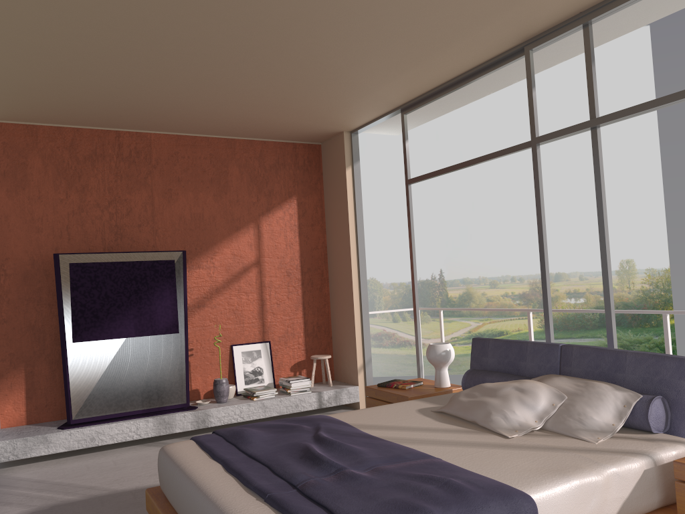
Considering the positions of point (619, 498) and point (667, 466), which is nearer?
point (619, 498)

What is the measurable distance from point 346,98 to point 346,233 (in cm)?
172

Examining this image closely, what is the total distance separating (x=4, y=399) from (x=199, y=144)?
10.4ft

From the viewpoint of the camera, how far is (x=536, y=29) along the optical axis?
4.26m

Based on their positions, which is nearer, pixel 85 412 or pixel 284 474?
pixel 284 474

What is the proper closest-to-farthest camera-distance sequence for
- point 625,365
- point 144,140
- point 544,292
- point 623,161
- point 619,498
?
point 619,498 < point 625,365 < point 544,292 < point 144,140 < point 623,161

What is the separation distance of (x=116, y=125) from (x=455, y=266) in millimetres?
18438

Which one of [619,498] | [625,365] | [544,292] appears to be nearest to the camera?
[619,498]

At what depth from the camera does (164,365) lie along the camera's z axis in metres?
5.77

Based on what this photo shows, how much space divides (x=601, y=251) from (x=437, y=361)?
145cm

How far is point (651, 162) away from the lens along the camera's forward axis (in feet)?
71.8

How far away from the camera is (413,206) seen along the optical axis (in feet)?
77.1

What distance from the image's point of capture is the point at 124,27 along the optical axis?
385 centimetres

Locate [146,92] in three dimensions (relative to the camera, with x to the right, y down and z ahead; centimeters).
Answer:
(-168, -141, 509)

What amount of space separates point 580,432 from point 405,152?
3563 mm

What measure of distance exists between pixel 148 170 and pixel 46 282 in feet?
4.95

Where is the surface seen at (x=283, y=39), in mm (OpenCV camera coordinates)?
(-417, -1529, 4179)

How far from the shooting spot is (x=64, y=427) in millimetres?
5320

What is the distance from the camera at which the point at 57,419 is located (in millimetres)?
5702

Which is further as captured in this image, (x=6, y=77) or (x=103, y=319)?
(x=103, y=319)

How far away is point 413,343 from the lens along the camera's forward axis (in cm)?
2332

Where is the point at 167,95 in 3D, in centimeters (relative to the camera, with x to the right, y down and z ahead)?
(-153, -142, 520)

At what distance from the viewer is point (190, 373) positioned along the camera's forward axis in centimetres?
633
